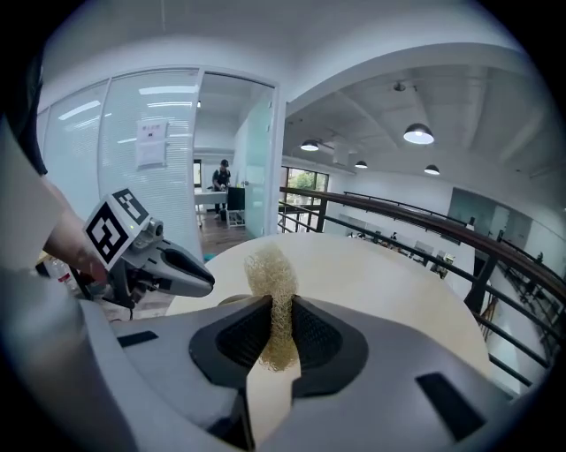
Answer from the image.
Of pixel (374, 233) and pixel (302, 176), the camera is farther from pixel (302, 176).
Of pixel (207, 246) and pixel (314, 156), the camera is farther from pixel (314, 156).
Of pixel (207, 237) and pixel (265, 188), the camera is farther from pixel (207, 237).
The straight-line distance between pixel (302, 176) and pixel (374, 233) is 5.9 meters.
